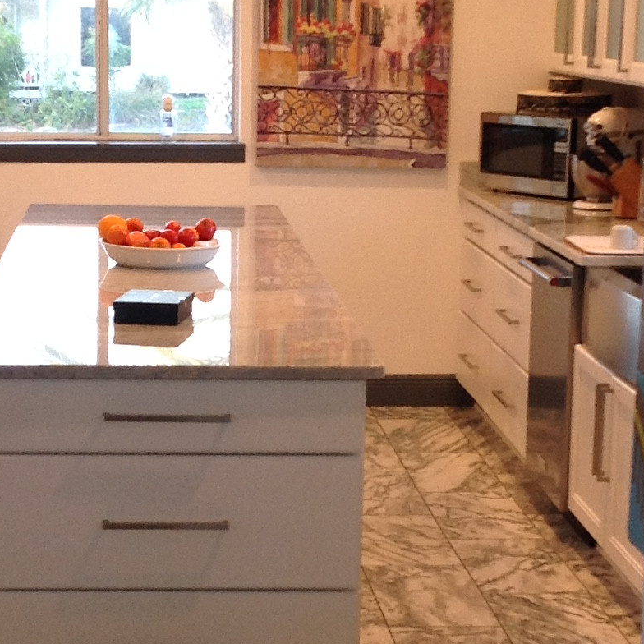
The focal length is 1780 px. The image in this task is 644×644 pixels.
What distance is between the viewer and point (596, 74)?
6.38 m

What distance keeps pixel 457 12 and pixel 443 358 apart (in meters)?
1.41

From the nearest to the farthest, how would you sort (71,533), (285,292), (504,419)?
1. (71,533)
2. (285,292)
3. (504,419)

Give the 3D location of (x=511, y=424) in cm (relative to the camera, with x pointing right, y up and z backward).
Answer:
(66, -36, -624)

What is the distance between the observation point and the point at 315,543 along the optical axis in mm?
3618

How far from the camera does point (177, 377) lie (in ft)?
11.4

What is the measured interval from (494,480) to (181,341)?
2.68 metres

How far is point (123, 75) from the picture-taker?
733cm

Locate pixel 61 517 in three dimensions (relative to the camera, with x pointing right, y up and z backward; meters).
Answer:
(-0.52, -0.39, -3.54)

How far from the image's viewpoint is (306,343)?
375cm

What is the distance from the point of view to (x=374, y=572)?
516 cm

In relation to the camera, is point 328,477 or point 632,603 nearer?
point 328,477

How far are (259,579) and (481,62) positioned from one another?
406cm

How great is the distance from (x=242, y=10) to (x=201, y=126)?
1.66 feet

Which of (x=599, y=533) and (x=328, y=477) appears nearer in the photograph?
(x=328, y=477)

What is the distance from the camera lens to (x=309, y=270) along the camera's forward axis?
486cm

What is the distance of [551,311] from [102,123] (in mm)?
2488

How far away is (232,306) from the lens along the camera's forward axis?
424 cm

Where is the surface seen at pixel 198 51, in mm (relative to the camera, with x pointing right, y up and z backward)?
(-508, 1106, -7326)

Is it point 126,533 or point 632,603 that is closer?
point 126,533

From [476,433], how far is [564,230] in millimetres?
1374

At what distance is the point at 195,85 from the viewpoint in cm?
735

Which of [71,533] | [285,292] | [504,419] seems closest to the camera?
[71,533]
